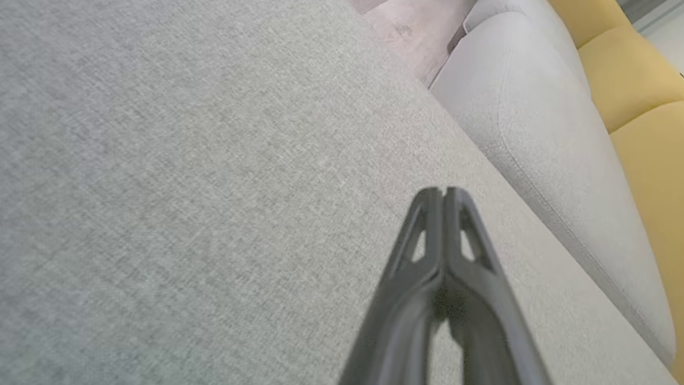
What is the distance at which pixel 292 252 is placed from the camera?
18.7 cm

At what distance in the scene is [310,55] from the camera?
0.894 ft

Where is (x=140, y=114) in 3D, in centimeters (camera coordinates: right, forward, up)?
(-7.0, 17.6, 2.8)

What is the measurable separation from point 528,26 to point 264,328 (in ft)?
4.600

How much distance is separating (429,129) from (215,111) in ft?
0.591

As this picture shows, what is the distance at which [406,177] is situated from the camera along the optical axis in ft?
0.882

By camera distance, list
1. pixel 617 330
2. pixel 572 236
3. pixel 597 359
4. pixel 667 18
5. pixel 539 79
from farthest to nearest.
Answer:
pixel 667 18 → pixel 539 79 → pixel 572 236 → pixel 617 330 → pixel 597 359

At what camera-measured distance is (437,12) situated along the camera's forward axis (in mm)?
1920

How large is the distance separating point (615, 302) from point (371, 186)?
0.602m

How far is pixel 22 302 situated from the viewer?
0.129m

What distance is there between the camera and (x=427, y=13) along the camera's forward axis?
5.916 ft

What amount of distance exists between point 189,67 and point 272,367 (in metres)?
0.124

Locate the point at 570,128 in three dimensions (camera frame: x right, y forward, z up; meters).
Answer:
(0.435, 0.811, 0.123)

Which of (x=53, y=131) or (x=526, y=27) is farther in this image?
(x=526, y=27)

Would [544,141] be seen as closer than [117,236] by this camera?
No

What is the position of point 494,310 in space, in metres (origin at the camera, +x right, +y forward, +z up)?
(0.023, 0.068, -0.018)

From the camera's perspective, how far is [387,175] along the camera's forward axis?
257 millimetres

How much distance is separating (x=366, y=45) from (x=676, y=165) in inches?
46.53

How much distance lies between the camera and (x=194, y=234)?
0.544ft

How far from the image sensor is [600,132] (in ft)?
3.816

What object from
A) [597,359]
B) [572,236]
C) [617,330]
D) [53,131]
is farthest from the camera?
[572,236]

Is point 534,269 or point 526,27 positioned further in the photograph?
point 526,27

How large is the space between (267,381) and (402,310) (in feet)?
0.327
